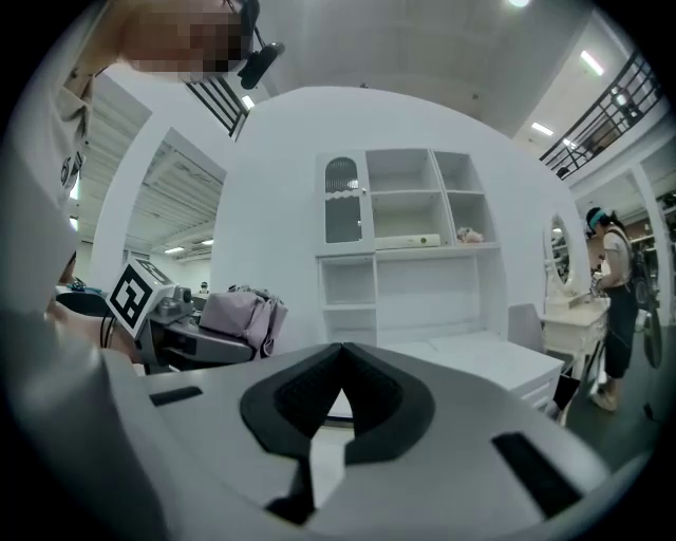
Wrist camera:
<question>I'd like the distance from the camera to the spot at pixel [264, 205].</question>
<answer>Depth: 117.4 cm.</answer>
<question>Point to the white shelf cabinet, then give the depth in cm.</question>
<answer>[402, 253], 74.2 cm</answer>
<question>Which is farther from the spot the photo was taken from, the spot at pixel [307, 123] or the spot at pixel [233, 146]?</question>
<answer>My answer is the spot at pixel [233, 146].</answer>
